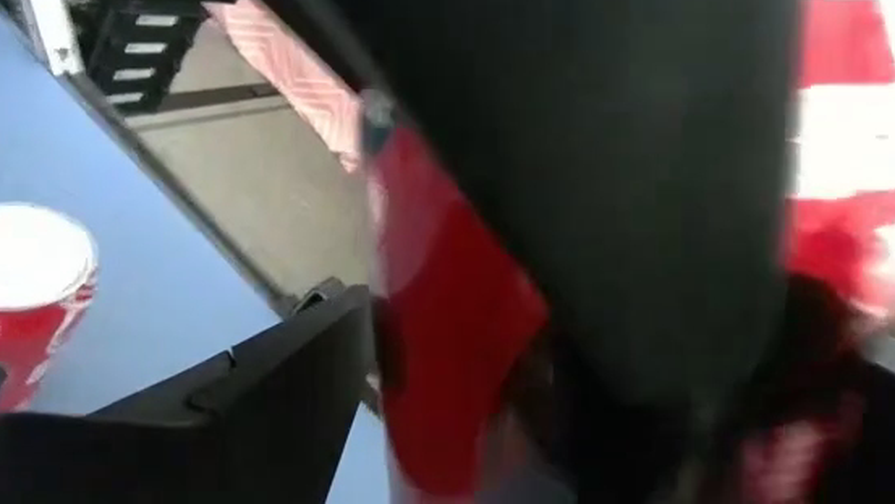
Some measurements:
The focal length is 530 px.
[INFO] fingertips to the red aluminium Coca-Cola can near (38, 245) (inches): 10.0
